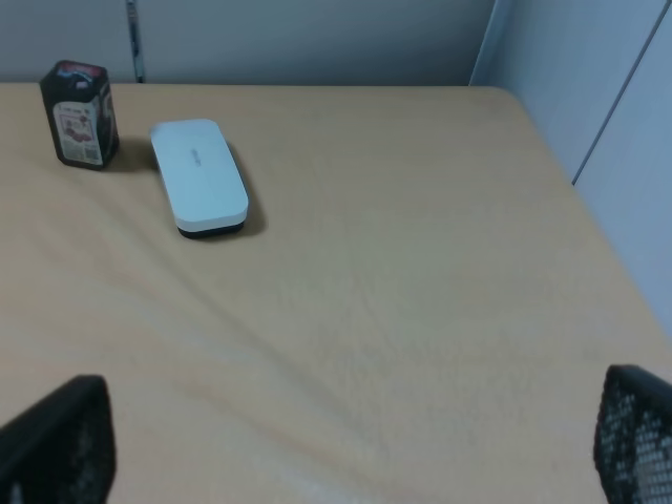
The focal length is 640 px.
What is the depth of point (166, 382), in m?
0.425
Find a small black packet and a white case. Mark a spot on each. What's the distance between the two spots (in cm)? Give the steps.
Small black packet: at (76, 88), depth ≈ 50.9 cm
White case: at (196, 165), depth ≈ 53.6 cm
Difference across the image ≈ 10.5 cm
Depth difference = 53.6 - 50.9 = 2.7 cm
Straight-line distance = √(difference across the image² + depth difference²) = √(10.5² + 2.7²) = 10.8 cm
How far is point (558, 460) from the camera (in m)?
0.424
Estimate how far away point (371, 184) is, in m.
0.589
